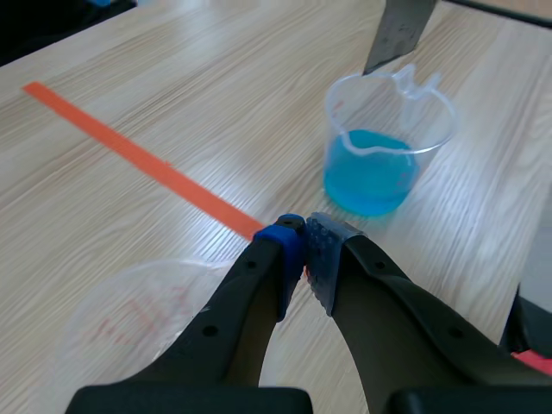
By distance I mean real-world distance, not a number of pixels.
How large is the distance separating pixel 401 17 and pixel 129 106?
0.296 metres

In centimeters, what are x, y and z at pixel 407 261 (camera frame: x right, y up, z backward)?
(10.1, -3.8, -26.5)

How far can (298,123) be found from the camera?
359 mm

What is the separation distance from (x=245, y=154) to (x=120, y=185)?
118 mm

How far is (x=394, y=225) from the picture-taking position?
0.934ft

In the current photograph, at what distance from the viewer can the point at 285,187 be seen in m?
0.306

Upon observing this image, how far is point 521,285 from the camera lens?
0.255 meters

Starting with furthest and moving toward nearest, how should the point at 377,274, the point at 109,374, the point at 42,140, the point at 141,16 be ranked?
the point at 141,16 > the point at 42,140 > the point at 109,374 > the point at 377,274

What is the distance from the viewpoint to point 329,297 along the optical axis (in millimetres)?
90

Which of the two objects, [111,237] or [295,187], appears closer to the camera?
[111,237]

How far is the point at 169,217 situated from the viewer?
0.285 meters

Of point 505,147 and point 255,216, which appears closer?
point 255,216

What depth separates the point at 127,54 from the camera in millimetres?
437

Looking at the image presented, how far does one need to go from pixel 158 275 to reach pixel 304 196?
138mm

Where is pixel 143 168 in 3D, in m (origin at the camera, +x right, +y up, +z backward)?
(-0.127, 0.042, -0.317)

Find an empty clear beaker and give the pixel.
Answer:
(130, 313)

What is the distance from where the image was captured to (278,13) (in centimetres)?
51.2

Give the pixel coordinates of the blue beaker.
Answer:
[387, 149]

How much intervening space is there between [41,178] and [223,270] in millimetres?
198
